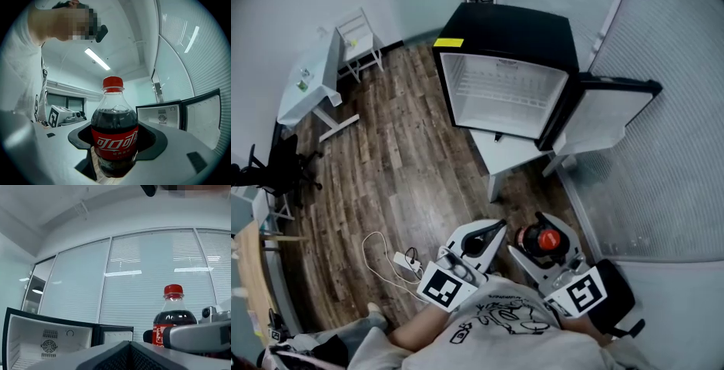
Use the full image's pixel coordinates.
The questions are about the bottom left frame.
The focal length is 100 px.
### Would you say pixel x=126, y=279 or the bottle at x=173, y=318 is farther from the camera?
Pixel x=126, y=279, I'd say.

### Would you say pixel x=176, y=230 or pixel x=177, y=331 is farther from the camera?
Pixel x=176, y=230, I'd say.

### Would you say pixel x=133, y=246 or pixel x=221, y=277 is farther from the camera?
Pixel x=133, y=246, I'd say.

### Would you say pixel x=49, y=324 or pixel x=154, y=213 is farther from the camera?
Pixel x=154, y=213, I'd say.

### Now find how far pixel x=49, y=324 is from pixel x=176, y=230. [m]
About 1.516 metres apart.

